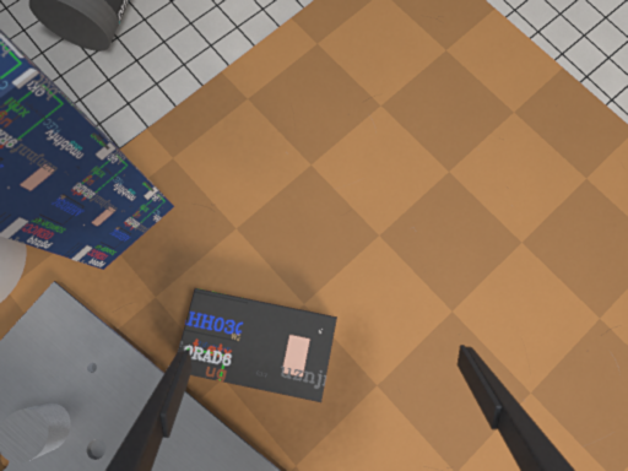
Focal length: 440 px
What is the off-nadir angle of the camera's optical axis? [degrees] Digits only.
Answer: 13
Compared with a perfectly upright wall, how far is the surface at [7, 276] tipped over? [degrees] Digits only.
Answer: 8
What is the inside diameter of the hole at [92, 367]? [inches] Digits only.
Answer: 0.2
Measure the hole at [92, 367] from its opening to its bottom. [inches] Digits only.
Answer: 0.2
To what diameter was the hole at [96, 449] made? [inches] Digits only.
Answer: 0.4
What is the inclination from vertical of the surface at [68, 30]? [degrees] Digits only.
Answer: 0
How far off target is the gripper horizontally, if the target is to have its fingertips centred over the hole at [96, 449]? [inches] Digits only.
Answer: 4.8
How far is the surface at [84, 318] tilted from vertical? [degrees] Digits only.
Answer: 89
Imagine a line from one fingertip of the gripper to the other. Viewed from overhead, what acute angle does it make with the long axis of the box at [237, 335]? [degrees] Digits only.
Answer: 12
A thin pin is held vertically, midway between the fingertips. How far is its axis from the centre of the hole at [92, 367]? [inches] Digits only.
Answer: 4.7
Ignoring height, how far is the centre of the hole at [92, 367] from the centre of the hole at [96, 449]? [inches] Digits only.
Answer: 1.6
